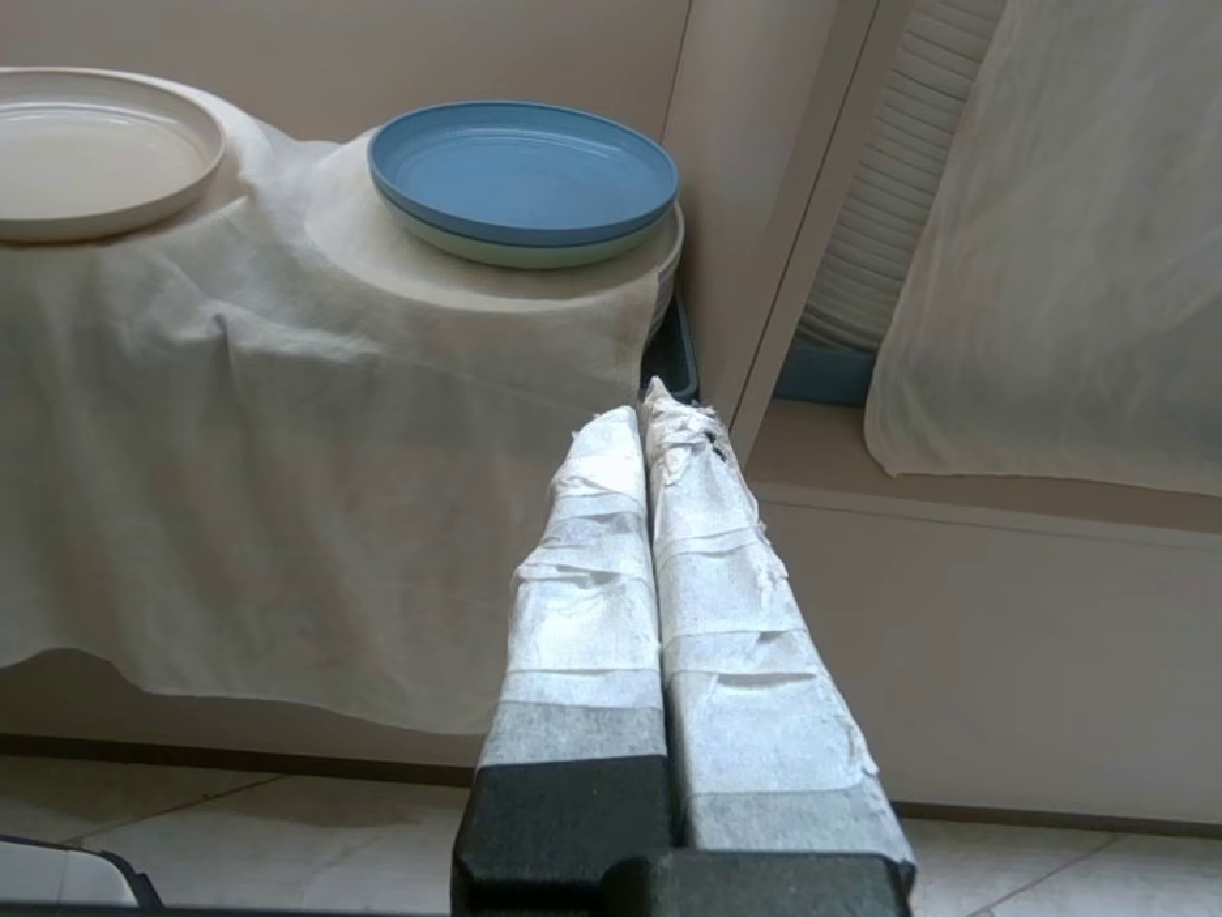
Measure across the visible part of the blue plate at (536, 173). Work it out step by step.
Actual size ≈ 19.2 cm
Edges: (370, 164), (676, 182)
Size in the image = √((676 − 370)² + (182 − 164)²) = 307 px
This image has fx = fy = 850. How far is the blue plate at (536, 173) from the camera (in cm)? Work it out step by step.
Depth = focal length × actual size ÷ size in the image = 850 × 19.2 ÷ 307 = 53.2 cm
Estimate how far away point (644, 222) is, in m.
0.492
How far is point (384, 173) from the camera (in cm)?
51.8
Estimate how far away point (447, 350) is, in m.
0.461
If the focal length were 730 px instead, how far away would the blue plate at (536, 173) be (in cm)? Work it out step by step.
Depth = focal length × actual size ÷ size in the image = 730 × 19.2 ÷ 307 = 45.7 cm
